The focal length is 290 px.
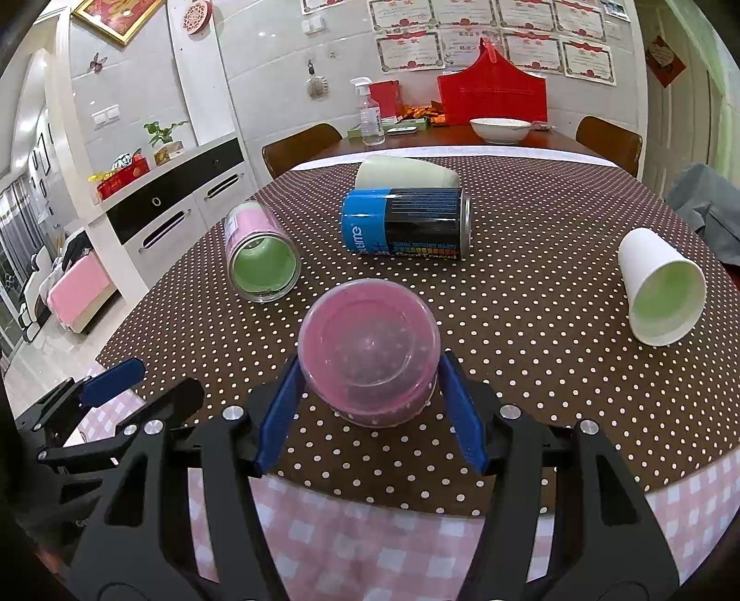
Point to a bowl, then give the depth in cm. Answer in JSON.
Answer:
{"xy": [500, 130], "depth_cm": 57.4}

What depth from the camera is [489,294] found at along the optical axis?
0.714 feet

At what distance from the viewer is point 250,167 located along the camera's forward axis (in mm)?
1454

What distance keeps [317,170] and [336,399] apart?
0.619 m

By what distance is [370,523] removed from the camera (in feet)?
0.346

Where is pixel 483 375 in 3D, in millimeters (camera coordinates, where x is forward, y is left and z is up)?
(163, -70, -56)

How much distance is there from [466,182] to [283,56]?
126.4cm

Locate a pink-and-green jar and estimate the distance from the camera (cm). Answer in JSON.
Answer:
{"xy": [259, 254], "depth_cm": 24.6}

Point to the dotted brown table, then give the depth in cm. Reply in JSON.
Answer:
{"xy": [532, 333], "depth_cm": 17.8}

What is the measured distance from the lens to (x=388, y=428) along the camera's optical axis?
0.149 metres

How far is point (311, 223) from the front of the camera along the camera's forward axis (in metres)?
0.385

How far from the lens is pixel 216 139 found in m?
1.178

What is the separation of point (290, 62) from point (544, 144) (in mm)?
1188

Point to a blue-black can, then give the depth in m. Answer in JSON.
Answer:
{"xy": [407, 227], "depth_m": 0.236}

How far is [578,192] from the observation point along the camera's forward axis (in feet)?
1.123

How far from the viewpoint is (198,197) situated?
3.691 ft

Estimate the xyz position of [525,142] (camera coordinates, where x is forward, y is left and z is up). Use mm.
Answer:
(620, -416, 386)

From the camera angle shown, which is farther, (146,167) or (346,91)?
(346,91)

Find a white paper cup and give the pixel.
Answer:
(659, 287)

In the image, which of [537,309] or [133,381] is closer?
[133,381]

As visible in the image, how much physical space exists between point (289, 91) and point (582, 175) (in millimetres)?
1321

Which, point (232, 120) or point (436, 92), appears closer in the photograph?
point (436, 92)

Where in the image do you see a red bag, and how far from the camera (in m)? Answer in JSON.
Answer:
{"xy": [490, 97], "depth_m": 0.816}
